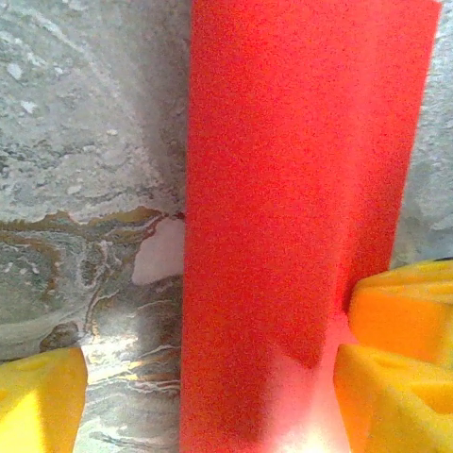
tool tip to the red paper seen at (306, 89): 0.068 metres
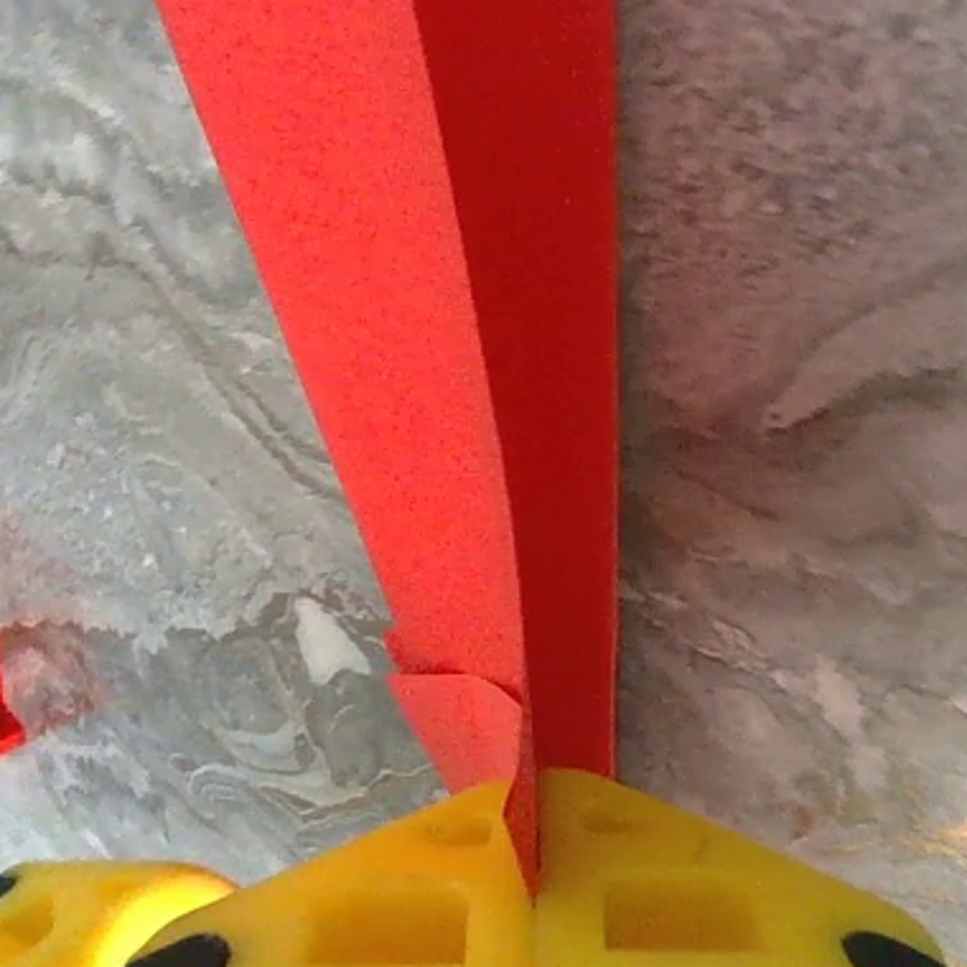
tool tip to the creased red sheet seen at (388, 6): 0.096 metres
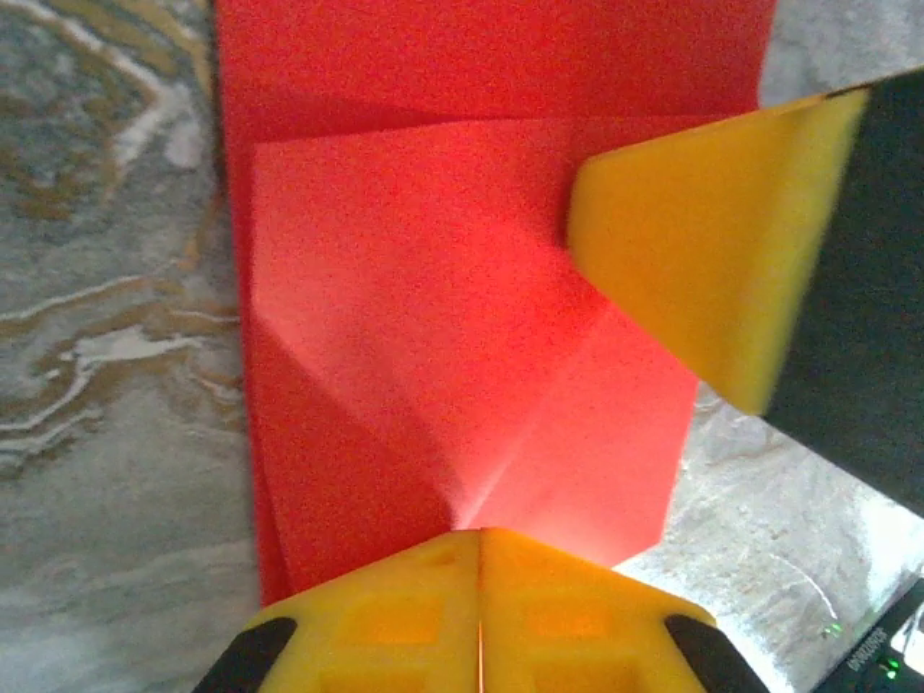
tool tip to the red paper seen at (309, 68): 0.075 metres
